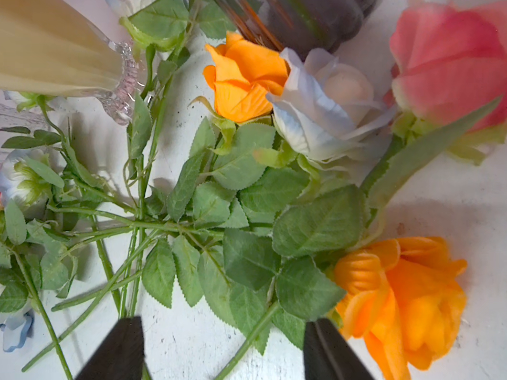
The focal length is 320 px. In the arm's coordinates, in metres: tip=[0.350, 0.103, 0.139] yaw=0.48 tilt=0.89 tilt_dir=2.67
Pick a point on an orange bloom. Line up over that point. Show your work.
Orange bloom: at (402, 305)
Going straight down, the gripper lands at: (324, 296)
Offset right in the image ≈ 0.034 m
Offset up in the image ≈ 0.000 m
Image right, in the arm's axes = (cos(yaw), sin(yaw)) = (cos(0.48), sin(0.48)) = (0.887, 0.462)
Image up, in the arm's axes = (-sin(yaw), cos(yaw)) = (-0.462, 0.887)
Move = offset right · image right + offset up · image up = 0.034 · (0.887, 0.462) + 0.000 · (-0.462, 0.887) = (0.030, 0.016) m
Goal = tip + move = (0.350, 0.103) + (0.030, 0.016) = (0.380, 0.119) m
Distance to move = √(0.030² + 0.016²) = 0.034 m
Lined up already (within 0.02 m)? 0.034 ≥ 0.02, so no
